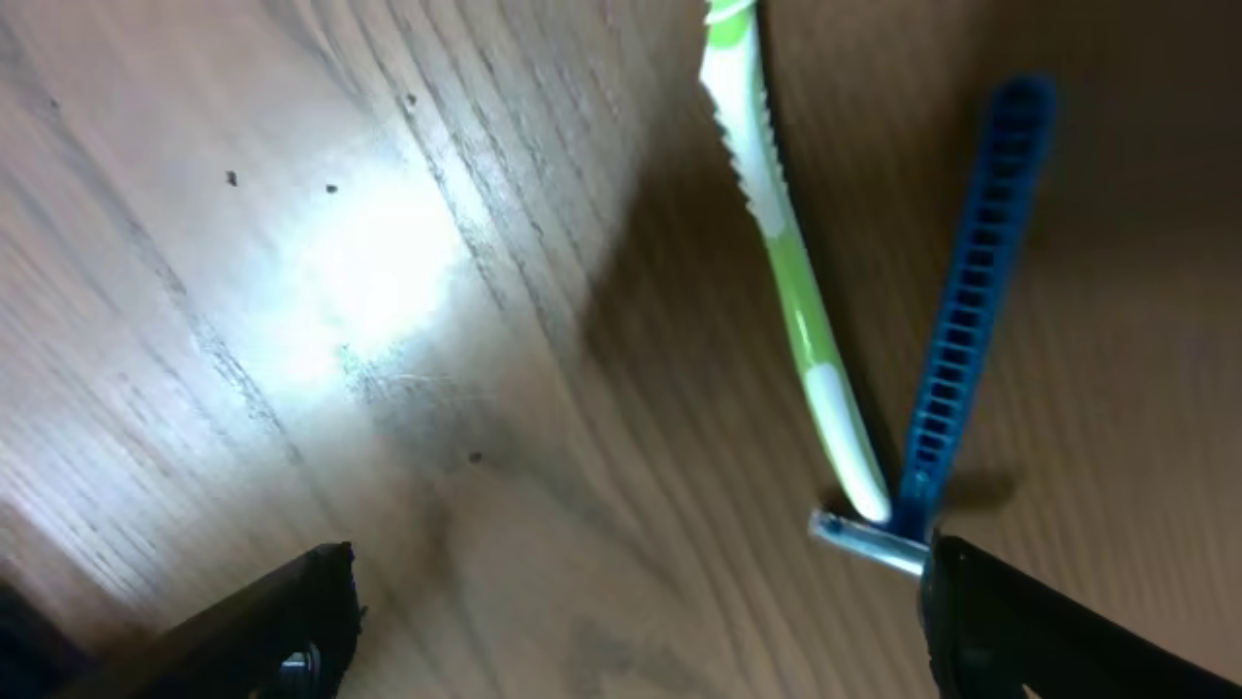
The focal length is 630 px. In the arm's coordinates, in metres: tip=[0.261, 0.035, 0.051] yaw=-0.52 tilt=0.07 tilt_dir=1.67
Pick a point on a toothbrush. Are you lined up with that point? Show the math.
Toothbrush: pixel (730, 74)
Where the gripper would land: (632, 384)
Offset right in the picture ≈ 0.018 m
Offset up in the picture ≈ 0.070 m
Picture right, in the arm's axes = (cos(yaw), sin(yaw)) = (cos(-0.52), sin(-0.52)) = (0.868, -0.497)
Picture up, in the arm's axes = (-sin(yaw), cos(yaw)) = (0.497, 0.868)
Move = offset right × picture right + offset up × picture up = 0.018 × (0.868, -0.497) + 0.070 × (0.497, 0.868) = (0.050, 0.052) m
Goal = tip + move = (0.261, 0.035) + (0.050, 0.052) = (0.311, 0.087) m
Length of the move = √(0.050² + 0.052²) = 0.072 m
Lined up (within 0.02 m)? 0.072 ≥ 0.02, so no
